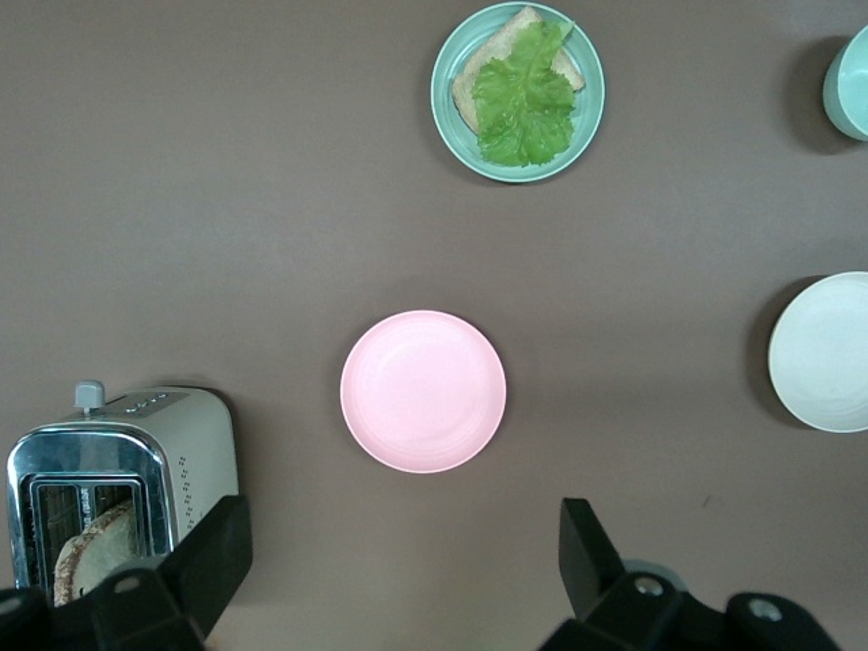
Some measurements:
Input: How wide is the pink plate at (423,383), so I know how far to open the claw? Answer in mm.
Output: Maybe 198 mm.
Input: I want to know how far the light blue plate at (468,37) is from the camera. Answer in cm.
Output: I'd estimate 58.7 cm.
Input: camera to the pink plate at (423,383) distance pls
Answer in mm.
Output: Around 645 mm.
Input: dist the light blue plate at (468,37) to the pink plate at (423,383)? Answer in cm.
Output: Best guess: 40.1 cm.
